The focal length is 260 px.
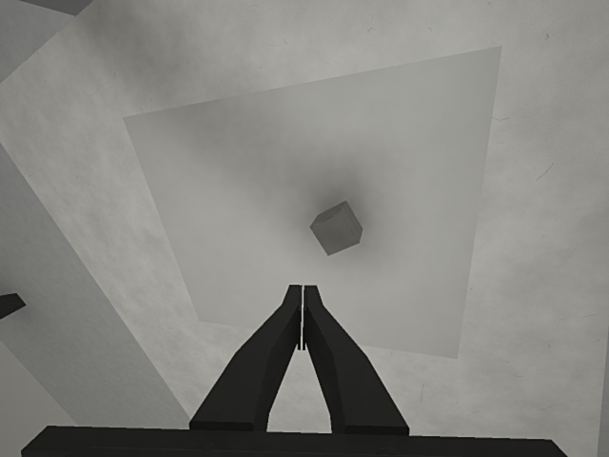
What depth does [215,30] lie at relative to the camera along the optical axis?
26.2 cm

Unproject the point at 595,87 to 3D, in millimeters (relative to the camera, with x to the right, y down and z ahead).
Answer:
(224, -109, 198)

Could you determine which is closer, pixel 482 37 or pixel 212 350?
pixel 482 37

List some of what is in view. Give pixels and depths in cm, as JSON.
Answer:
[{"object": "cube", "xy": [337, 228], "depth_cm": 26.9}]

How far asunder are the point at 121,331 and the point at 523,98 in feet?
8.63

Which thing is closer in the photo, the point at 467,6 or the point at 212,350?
the point at 467,6

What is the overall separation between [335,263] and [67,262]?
7.664 ft

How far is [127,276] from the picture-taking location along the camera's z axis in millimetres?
484

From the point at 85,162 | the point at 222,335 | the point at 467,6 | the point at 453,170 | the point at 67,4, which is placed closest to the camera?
the point at 467,6

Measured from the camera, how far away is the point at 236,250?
37.6 centimetres

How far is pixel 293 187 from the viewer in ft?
1.01

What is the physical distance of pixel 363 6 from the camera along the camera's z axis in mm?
219

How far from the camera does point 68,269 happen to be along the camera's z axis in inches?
74.86

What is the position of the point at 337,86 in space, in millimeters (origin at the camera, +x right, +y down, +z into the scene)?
(32, -138, 249)

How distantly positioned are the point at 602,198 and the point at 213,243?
42.9 cm

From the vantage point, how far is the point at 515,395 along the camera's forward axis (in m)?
0.34

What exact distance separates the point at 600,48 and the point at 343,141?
0.652 ft

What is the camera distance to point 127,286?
1.634 feet
